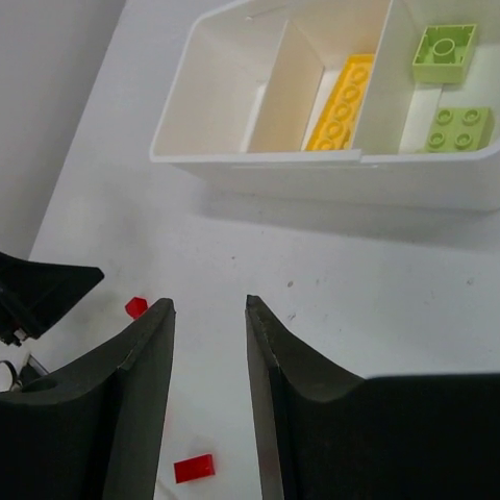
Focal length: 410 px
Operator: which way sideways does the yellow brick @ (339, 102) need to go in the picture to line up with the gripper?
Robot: left
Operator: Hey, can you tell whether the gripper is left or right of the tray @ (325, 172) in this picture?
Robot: left
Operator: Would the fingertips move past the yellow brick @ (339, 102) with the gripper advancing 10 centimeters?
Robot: no
